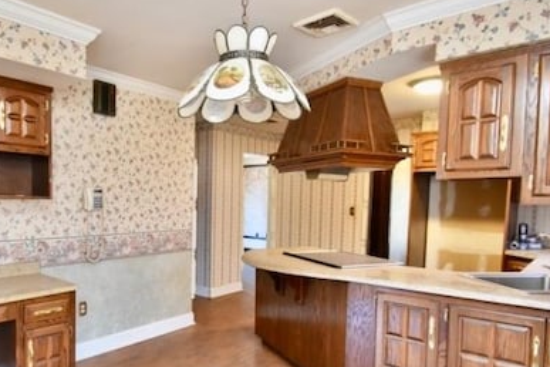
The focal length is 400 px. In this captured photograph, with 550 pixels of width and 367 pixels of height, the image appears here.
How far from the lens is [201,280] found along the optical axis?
565cm

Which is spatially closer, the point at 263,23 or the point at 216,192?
the point at 263,23

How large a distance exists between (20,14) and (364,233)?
461 centimetres

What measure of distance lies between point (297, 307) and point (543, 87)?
85.2 inches

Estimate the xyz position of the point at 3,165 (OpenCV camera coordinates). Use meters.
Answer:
(-2.06, -0.14, 2.79)

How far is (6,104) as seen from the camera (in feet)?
8.39

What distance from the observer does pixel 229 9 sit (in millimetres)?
2607

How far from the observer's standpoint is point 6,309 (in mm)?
2263

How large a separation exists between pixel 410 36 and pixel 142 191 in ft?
8.77

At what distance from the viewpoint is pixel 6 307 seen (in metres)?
2.26

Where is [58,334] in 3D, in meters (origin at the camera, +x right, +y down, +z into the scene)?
(-1.49, 1.04, 2.53)

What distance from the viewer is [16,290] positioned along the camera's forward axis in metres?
2.40

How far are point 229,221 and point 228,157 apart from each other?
926 millimetres

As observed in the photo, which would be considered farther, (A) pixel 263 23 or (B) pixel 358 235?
(B) pixel 358 235

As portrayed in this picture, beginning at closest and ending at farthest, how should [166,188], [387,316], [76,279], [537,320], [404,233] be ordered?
[537,320], [387,316], [76,279], [166,188], [404,233]

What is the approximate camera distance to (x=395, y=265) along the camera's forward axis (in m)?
3.18

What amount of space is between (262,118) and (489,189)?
3607 millimetres

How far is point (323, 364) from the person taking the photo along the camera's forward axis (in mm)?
2950

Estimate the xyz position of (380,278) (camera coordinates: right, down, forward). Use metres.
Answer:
(0.65, 0.61, 2.66)

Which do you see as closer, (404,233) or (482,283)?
(482,283)

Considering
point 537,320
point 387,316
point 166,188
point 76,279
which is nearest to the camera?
point 537,320

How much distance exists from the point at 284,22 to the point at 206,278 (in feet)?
12.6

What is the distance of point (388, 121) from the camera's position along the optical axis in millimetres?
3271
